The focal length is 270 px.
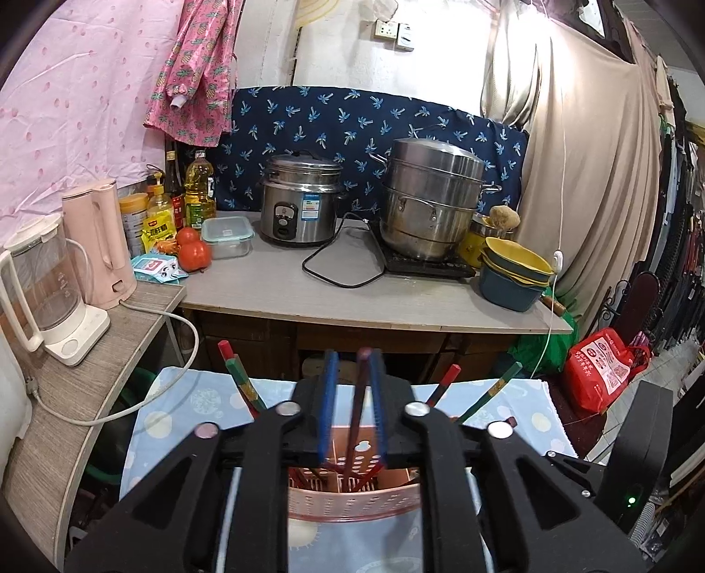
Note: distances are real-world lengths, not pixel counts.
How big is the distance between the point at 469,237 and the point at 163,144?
114.0cm

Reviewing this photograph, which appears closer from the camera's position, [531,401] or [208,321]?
[531,401]

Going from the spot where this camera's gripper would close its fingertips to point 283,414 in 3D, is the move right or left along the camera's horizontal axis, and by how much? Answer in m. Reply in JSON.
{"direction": "left", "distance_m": 0.021}

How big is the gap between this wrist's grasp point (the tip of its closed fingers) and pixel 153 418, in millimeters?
378

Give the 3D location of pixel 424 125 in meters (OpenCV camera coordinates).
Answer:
(0.265, -0.592, 0.853)

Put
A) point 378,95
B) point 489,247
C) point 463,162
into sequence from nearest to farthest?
point 463,162, point 489,247, point 378,95

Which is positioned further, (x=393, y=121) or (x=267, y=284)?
(x=393, y=121)

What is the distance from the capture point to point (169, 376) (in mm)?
365

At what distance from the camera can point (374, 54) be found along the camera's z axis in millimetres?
786

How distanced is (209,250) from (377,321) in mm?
450

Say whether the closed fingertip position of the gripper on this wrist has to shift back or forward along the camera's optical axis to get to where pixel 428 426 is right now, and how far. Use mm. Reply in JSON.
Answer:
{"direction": "back", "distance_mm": 63}

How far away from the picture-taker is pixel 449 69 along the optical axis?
81.7cm

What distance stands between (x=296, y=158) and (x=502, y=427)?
0.780 m

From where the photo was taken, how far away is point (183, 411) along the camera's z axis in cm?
32.2

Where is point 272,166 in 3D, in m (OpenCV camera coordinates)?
(-0.229, -0.339, 0.694)

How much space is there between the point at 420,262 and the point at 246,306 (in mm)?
468

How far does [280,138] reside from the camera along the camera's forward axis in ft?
2.825

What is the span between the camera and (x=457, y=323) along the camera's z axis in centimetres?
58.4

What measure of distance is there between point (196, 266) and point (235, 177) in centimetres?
53.7

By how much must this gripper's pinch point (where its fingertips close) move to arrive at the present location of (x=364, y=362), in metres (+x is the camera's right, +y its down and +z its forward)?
(0.005, -0.003, -0.021)

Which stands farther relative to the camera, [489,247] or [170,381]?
[489,247]

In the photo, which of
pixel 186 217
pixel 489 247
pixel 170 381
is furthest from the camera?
pixel 186 217

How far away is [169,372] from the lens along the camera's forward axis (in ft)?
1.221

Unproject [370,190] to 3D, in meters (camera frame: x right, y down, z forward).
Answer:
(0.070, -0.375, 1.013)

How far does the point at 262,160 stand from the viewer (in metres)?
0.909

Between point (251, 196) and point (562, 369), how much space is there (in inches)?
54.98

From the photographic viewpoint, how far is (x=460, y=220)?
675mm
